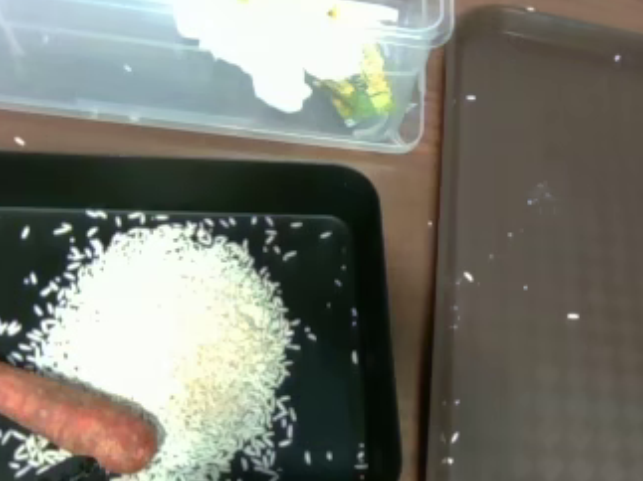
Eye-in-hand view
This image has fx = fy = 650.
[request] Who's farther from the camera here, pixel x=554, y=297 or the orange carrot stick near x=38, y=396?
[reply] pixel x=554, y=297
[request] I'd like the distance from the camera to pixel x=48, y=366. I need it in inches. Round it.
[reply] 13 inches
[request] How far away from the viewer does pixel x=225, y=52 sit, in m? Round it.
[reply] 0.36 meters
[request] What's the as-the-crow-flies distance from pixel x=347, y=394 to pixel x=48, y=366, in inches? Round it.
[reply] 6 inches
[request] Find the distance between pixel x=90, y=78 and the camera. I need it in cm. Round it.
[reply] 39 centimeters
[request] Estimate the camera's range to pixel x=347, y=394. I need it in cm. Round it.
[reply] 34 centimeters
